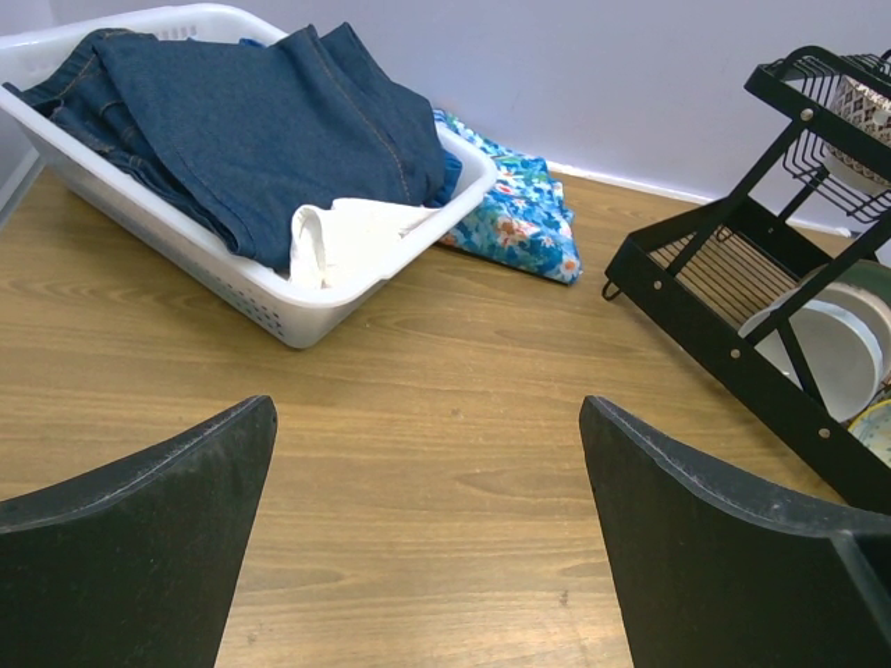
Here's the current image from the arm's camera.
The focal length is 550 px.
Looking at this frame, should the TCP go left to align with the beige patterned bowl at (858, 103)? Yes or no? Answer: No
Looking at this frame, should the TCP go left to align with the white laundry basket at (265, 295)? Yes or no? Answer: Yes
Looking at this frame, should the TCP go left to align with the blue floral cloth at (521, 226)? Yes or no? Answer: No
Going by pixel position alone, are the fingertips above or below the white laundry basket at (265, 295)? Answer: The fingertips appear below the white laundry basket at (265, 295) in the photo.
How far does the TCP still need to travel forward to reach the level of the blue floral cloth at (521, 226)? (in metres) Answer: Approximately 0.358 m.
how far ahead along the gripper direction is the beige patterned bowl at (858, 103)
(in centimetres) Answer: Around 29.2 cm to go.
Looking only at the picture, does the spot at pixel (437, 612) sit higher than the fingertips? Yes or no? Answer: No.
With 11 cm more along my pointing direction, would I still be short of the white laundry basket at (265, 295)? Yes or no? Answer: Yes
